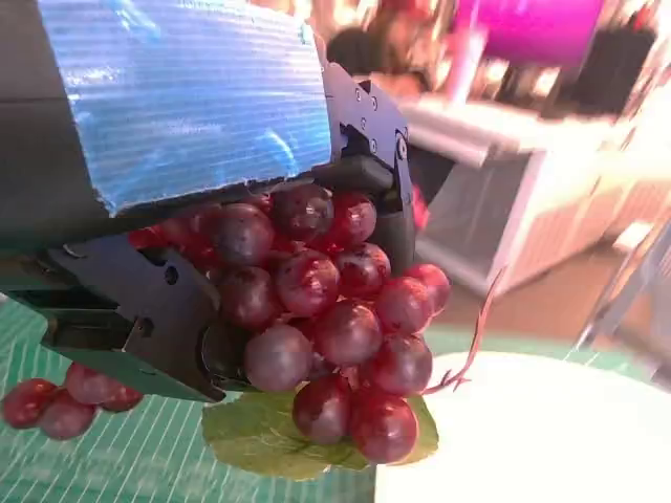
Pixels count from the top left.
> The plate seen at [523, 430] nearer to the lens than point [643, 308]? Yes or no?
Yes.
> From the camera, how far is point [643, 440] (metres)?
The camera is 0.291 metres from point [643, 440].
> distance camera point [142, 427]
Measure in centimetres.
Point [142, 427] sits about 26.7 centimetres away.
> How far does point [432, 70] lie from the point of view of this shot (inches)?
Somewhere near 58.0 inches.
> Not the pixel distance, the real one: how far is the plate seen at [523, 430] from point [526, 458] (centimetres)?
About 2.1 centimetres.
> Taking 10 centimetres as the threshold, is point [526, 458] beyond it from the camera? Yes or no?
Yes.
